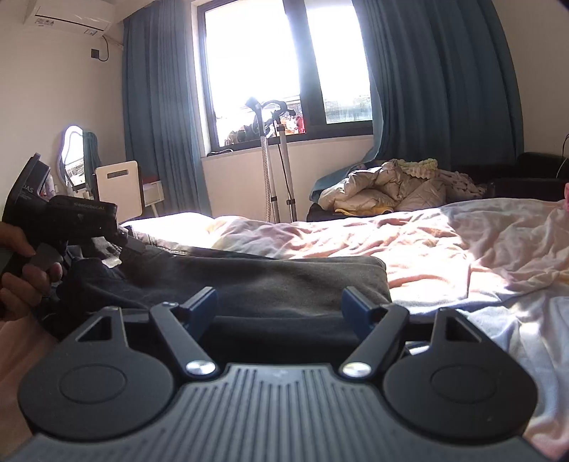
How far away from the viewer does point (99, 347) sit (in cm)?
5.5

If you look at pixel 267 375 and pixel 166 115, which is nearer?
pixel 267 375

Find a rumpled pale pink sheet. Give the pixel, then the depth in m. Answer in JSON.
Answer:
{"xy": [444, 248], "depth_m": 0.394}

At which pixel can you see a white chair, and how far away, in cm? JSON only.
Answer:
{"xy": [117, 188], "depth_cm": 129.5}

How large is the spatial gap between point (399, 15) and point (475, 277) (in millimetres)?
1779

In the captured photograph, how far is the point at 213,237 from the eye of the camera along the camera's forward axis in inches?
20.92

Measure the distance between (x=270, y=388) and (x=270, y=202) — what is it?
1565mm

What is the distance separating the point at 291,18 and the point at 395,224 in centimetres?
187.2

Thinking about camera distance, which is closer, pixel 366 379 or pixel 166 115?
pixel 366 379

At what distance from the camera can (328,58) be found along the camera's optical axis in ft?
5.238

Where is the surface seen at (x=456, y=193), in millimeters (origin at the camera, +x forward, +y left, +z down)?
(1073, -860, -168)

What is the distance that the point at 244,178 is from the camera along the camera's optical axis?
1842mm

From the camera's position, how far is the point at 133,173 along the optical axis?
4.556 feet

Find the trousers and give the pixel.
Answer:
[284,277]

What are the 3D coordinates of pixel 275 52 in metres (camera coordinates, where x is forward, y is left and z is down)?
(1.694, 0.022, -1.338)

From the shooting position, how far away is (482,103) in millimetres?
1237

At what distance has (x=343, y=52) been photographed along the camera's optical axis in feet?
5.093

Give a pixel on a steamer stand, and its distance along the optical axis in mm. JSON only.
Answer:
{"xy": [286, 168], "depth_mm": 1392}

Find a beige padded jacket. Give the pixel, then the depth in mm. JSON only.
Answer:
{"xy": [384, 188], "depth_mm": 1179}

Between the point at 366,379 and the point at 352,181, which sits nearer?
the point at 366,379

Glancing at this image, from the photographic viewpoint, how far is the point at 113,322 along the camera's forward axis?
0.069 metres

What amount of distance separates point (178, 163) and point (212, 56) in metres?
0.960
